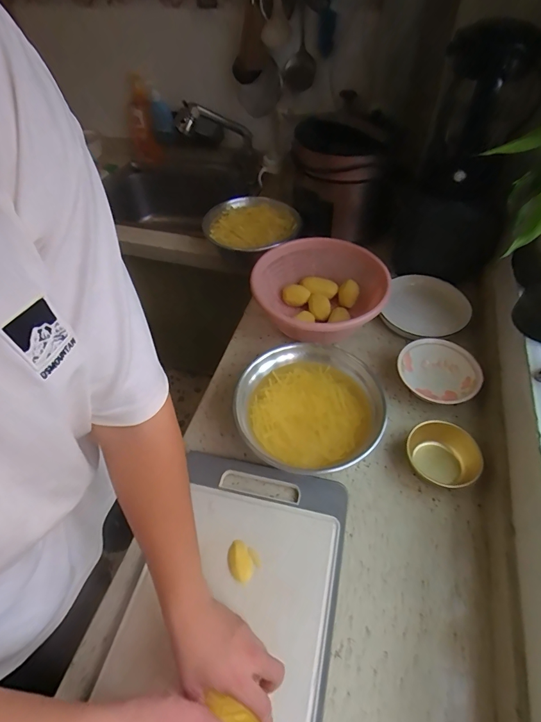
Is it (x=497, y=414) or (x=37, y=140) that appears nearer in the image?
(x=37, y=140)

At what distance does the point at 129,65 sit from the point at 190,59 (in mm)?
214

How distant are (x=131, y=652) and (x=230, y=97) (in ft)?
4.313

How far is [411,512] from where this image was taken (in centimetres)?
61.5

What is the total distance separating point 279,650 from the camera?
1.640 ft

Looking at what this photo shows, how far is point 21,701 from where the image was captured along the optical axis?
0.337 meters

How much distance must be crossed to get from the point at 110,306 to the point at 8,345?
0.086 metres

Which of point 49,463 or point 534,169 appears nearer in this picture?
point 49,463

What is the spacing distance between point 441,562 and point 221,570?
0.325m

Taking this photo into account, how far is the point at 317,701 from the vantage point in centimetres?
47.1

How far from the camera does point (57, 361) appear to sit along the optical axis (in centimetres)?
26.8

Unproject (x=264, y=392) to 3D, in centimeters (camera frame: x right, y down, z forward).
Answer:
(-1.1, 5.8, 71.8)

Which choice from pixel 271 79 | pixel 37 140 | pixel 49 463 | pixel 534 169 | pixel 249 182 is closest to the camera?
pixel 37 140

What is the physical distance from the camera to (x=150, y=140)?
1274 millimetres

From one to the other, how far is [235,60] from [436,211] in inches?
27.11

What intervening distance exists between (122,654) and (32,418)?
15.87 inches

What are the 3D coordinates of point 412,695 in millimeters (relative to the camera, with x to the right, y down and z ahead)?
(175, 413, 476)

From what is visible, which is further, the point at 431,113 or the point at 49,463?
the point at 431,113

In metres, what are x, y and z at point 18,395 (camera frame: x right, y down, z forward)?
(-0.167, 0.023, 0.255)

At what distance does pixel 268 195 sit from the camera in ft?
3.535

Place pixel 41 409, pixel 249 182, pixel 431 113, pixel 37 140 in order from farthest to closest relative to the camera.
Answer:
pixel 249 182 → pixel 431 113 → pixel 41 409 → pixel 37 140

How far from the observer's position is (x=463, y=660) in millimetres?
498

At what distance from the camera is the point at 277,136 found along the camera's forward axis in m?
1.088
